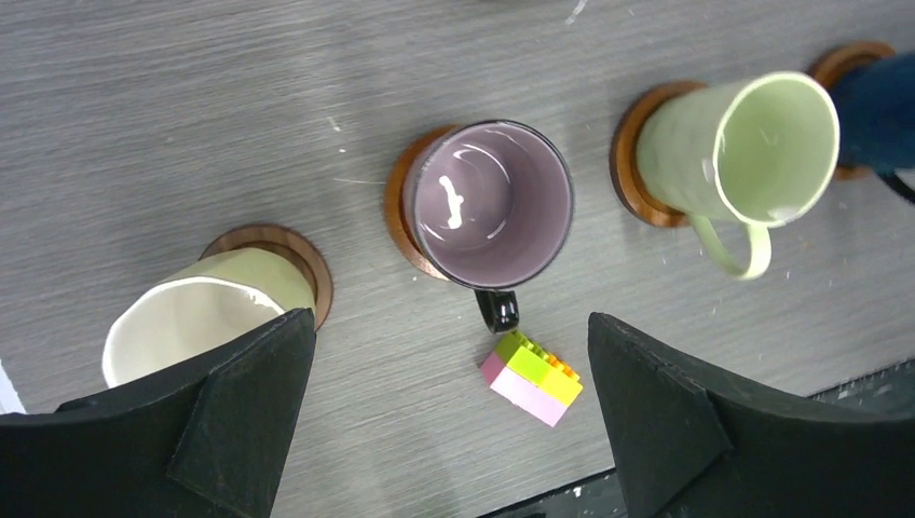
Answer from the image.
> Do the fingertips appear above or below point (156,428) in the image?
Above
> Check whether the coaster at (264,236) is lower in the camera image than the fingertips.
No
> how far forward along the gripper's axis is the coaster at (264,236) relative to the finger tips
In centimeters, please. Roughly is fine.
13 centimeters
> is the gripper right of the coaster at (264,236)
Yes
